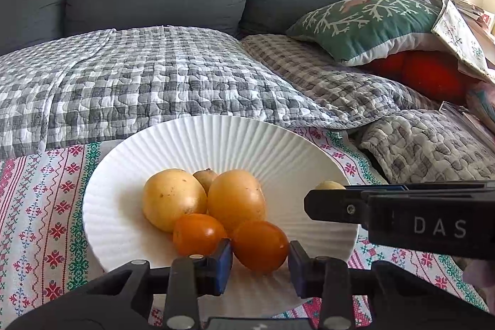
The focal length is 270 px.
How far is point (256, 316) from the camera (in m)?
0.125
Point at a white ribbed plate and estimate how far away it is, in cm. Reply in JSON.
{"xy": [289, 155], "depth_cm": 25.7}
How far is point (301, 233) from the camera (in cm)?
19.8
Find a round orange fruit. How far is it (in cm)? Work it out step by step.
Location: (259, 244)
Opposite edges: (239, 224), (281, 266)
Span in the image = √((281 − 239)² + (266 − 224)²) = 59 px
Actual span ≈ 3.4 cm
Distance = focal length × actual span ÷ span in the image = 270 × 3.4 ÷ 59 = 15.6 cm
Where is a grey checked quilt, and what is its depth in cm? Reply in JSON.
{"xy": [143, 83], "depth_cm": 28.9}
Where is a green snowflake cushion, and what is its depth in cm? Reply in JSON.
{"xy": [367, 23], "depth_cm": 38.5}
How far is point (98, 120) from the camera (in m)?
0.260
